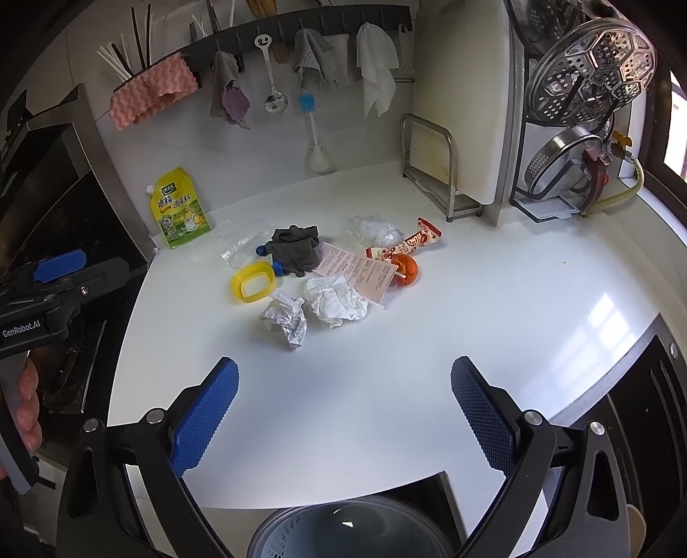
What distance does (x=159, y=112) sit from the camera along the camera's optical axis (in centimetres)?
35.0

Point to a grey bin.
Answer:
[343, 528]

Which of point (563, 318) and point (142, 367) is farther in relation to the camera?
point (142, 367)

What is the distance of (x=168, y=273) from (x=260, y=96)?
0.424 m

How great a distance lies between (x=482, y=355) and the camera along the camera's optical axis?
0.278 meters

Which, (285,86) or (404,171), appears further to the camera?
(404,171)

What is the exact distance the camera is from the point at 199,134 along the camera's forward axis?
0.424m

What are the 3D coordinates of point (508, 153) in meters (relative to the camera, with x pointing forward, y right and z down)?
(0.332, 0.271, -0.233)

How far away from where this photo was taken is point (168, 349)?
13.81 inches

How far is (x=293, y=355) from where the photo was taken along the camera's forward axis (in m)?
0.320

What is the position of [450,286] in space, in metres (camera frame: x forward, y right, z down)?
(0.354, 0.150, -0.010)

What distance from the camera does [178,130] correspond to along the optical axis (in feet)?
1.309

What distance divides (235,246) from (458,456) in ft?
1.692

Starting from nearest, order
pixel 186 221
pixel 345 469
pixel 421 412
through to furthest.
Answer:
pixel 345 469 → pixel 421 412 → pixel 186 221

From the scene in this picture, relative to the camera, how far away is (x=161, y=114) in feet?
1.167

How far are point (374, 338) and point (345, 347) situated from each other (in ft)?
0.120

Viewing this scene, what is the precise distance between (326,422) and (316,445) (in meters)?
0.028

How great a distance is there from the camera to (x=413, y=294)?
0.355 metres
